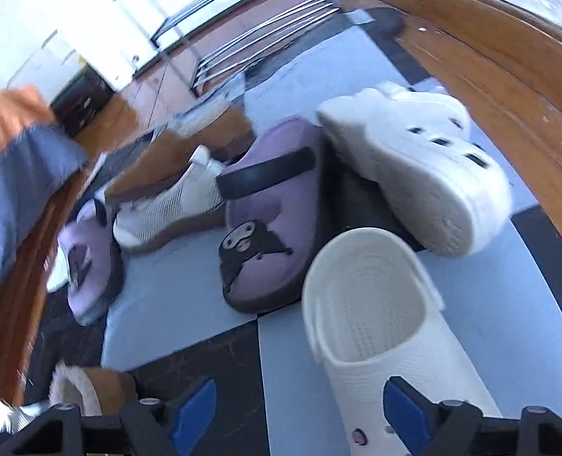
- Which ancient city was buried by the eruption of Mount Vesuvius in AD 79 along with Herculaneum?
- Pompeii was buried by that eruption.
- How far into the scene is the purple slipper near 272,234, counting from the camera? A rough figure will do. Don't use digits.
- Thirty-seven centimetres
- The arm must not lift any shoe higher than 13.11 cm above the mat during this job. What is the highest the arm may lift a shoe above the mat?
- The arm may lift a shoe no higher than 13.11 cm above the mat.
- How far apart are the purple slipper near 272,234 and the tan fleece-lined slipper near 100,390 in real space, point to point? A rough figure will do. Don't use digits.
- Twenty-five centimetres
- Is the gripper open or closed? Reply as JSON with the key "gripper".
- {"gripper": "open"}
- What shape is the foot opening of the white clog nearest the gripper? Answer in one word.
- Oval
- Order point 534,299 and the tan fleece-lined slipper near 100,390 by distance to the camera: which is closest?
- Point 534,299
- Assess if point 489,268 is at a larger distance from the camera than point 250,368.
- No
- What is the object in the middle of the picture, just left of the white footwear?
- It is a purple slipper with a dark strap and a cartoon face on it.
